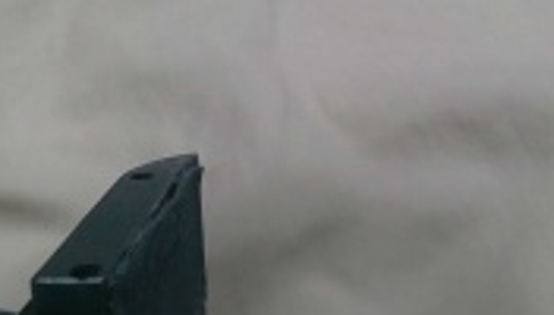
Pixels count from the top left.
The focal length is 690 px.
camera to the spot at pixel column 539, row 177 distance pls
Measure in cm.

15.7

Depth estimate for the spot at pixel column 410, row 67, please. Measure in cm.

17.2

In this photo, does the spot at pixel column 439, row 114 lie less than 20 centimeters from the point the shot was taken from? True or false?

true

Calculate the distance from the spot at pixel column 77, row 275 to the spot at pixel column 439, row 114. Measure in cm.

11.4

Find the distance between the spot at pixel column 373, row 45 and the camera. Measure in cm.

17.7

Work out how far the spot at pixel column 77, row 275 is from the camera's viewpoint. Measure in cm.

7.1

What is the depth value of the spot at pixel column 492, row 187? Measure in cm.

15.8

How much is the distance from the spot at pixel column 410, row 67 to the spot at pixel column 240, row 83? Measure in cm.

4.3

